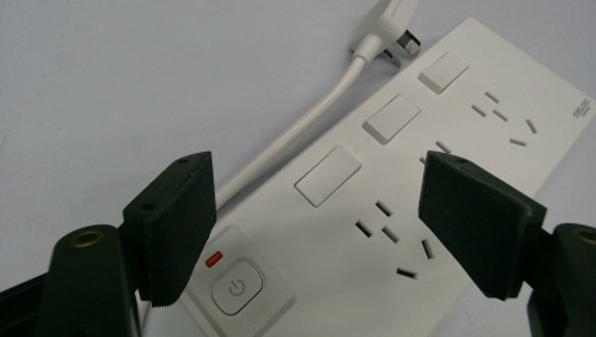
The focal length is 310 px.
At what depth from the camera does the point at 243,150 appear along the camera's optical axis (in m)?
0.16

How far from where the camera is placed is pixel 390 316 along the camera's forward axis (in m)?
0.11

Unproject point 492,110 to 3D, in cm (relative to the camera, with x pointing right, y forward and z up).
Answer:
(9.6, 15.0, 2.9)

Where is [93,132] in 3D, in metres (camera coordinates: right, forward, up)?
(-0.109, 0.161, 0.019)

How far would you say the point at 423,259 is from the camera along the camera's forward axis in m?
0.12

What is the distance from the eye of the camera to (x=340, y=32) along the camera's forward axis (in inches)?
7.79

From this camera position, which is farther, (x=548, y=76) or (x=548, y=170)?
(x=548, y=76)

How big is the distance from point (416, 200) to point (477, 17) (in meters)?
0.16

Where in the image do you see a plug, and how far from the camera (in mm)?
(390, 24), 159 mm

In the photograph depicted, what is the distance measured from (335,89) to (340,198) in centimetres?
5.9

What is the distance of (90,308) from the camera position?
5.0cm

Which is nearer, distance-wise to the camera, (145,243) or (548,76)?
(145,243)

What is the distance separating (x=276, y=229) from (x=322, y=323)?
0.126ft

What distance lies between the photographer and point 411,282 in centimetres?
11.8

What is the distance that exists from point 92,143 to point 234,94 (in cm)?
7.9

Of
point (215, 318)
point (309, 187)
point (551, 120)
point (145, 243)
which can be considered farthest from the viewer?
point (551, 120)

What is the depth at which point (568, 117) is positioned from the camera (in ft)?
0.49

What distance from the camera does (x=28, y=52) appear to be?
0.18 metres
